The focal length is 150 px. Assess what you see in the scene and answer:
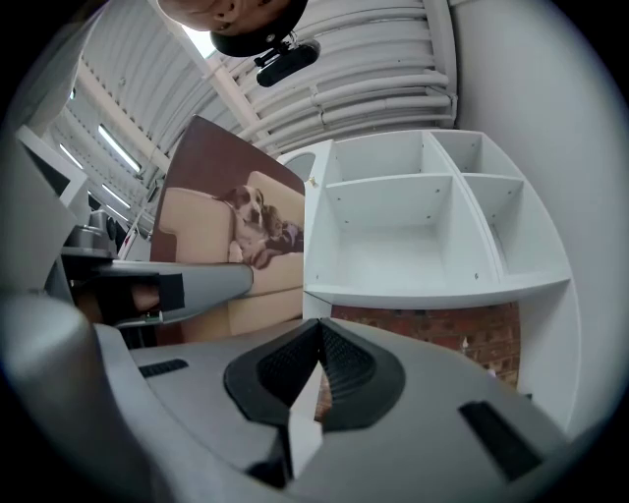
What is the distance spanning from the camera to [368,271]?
53.1 cm

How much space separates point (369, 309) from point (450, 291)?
35.2cm

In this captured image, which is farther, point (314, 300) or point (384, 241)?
point (384, 241)

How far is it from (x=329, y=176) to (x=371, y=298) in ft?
1.45

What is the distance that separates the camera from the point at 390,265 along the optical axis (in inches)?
20.05

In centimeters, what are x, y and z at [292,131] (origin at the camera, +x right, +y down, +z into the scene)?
(-21.0, -103.5, 109.9)

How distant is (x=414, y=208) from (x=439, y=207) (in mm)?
93

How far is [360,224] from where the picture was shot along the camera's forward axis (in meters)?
0.59

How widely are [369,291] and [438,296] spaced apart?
0.13 metres

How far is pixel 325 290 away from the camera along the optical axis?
0.30 metres

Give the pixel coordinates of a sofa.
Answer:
[199,230]

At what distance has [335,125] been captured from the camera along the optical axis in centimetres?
105.0

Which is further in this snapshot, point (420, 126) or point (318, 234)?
point (420, 126)

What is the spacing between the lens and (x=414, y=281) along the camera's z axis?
454 mm

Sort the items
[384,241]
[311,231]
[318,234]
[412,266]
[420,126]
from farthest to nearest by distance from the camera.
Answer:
[420,126] → [384,241] → [412,266] → [318,234] → [311,231]

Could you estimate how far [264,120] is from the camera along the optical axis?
1.03 m

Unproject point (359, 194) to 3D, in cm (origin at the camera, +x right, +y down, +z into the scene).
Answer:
(13.9, -17.6, 45.3)

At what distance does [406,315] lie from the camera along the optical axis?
462mm
